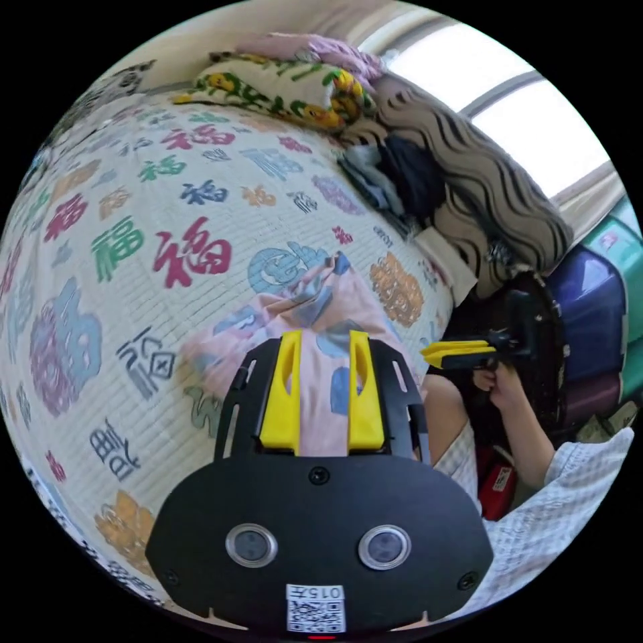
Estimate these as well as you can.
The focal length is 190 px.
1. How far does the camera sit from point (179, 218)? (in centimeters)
About 20.7 cm.
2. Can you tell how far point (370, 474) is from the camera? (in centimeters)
About 4.5 cm.
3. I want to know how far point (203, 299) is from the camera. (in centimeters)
About 20.4 cm.
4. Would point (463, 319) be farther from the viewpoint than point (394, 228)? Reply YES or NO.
YES.
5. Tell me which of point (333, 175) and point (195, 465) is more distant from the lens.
Point (333, 175).
